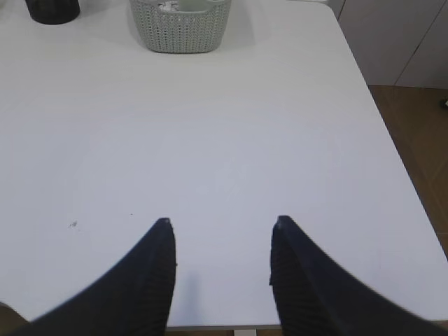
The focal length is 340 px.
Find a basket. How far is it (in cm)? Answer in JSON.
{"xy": [180, 28], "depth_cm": 49.8}
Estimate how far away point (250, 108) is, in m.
0.483
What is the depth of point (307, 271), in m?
0.083
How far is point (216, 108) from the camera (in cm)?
47.6
